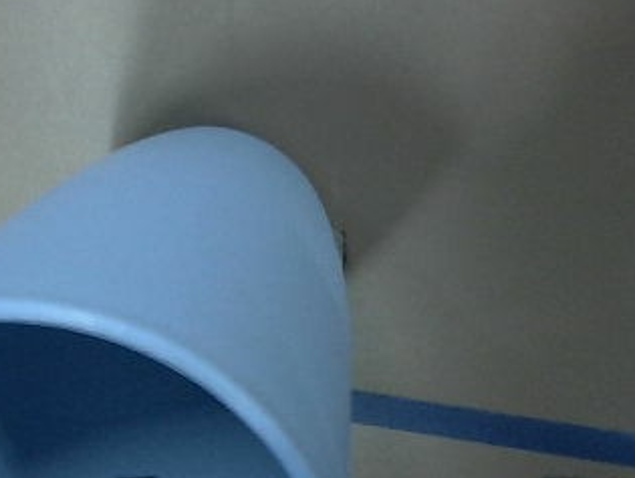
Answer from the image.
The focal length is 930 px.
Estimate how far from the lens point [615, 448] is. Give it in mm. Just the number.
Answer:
238
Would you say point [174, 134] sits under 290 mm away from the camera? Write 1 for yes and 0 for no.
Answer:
1
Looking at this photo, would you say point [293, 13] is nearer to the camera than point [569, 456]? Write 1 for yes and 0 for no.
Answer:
1
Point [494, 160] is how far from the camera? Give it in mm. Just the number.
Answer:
212
